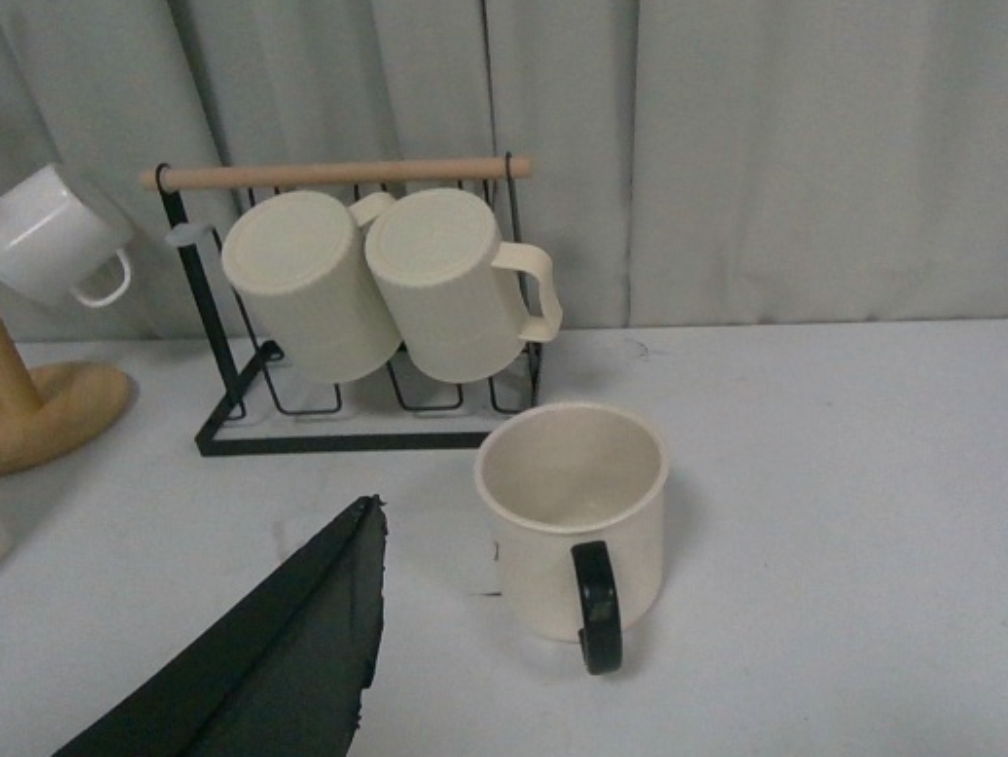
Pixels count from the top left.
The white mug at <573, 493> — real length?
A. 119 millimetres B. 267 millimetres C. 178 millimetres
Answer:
A. 119 millimetres
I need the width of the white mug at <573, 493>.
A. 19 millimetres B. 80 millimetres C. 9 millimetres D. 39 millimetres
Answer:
B. 80 millimetres
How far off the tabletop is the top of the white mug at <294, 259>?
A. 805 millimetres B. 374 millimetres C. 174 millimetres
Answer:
C. 174 millimetres
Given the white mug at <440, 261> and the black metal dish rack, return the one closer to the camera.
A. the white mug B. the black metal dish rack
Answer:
A. the white mug
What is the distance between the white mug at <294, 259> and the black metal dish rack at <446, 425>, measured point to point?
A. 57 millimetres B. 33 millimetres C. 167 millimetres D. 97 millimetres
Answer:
C. 167 millimetres
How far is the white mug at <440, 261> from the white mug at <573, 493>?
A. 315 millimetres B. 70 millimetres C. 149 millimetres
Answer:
C. 149 millimetres
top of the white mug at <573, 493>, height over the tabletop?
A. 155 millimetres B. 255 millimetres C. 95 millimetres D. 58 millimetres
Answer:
C. 95 millimetres
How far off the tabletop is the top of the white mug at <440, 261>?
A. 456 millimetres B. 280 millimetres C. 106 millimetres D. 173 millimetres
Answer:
D. 173 millimetres
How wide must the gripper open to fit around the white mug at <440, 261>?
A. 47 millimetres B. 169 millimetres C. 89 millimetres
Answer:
C. 89 millimetres
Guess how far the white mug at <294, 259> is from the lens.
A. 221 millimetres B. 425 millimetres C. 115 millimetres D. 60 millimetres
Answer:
B. 425 millimetres
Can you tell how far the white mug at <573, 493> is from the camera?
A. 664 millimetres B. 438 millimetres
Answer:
B. 438 millimetres
